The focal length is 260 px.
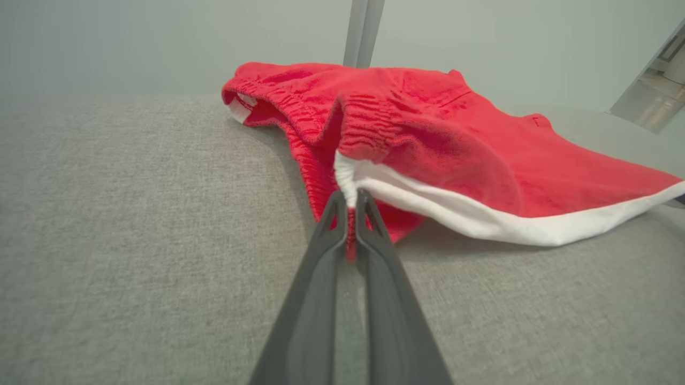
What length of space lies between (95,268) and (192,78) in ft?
1.583

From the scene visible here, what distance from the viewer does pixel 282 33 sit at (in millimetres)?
479

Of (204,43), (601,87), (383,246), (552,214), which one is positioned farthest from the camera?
(601,87)

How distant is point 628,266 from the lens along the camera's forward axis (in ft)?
0.515

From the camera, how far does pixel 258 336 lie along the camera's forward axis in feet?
0.323

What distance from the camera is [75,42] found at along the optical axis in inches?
15.67

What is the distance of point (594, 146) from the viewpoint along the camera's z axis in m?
0.296

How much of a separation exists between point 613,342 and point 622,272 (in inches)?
2.23

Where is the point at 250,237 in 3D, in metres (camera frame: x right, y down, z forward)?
(-0.046, 0.026, 0.129)

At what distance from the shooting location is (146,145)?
169mm

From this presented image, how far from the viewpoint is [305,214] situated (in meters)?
0.145

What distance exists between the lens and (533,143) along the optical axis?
0.780ft

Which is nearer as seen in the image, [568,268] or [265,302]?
[265,302]

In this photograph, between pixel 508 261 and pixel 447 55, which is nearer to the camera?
pixel 508 261

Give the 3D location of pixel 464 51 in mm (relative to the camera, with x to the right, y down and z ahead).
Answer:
(287, -315, 610)

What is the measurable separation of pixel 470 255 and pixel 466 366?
5.6cm

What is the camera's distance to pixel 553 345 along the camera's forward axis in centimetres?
11.4

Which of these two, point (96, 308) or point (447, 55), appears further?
point (447, 55)

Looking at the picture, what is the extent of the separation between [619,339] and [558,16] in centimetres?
78.4

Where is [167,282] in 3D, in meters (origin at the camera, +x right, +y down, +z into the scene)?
(-0.073, 0.041, 0.107)

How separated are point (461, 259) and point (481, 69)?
677 mm

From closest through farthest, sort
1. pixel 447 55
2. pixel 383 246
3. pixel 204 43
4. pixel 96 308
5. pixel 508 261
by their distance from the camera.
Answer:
1. pixel 383 246
2. pixel 96 308
3. pixel 508 261
4. pixel 204 43
5. pixel 447 55

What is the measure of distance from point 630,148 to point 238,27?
61.6cm
